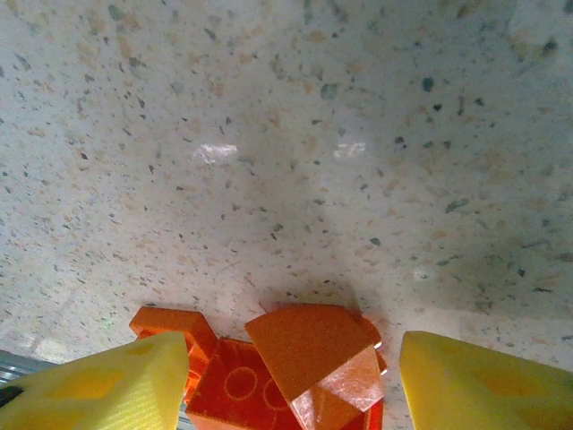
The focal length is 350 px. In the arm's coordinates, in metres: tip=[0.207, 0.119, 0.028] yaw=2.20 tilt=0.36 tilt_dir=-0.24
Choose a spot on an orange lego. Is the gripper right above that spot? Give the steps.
Orange lego: pixel (317, 351)
Spot straight below the gripper: (311, 288)
Error right in the picture ≈ 0.006 m
Error up in the picture ≈ -0.008 m
Picture right, in the arm's axes = (cos(yaw), sin(yaw)) = (cos(2.20), sin(2.20)) = (-0.589, 0.808)
Picture up, in the arm's axes = (-sin(yaw), cos(yaw)) = (-0.808, -0.589)
Move = error right × picture right + error up × picture up = 0.006 × (-0.589, 0.808) + (-0.008) × (-0.808, -0.589) = (0.003, 0.010) m
Goal = tip + move = (0.207, 0.119) + (0.003, 0.010) = (0.210, 0.129) m
Distance to move = √(0.003² + 0.010²) = 0.010 m
Lined up (within 0.02 m)? 0.010 < 0.02, so yes
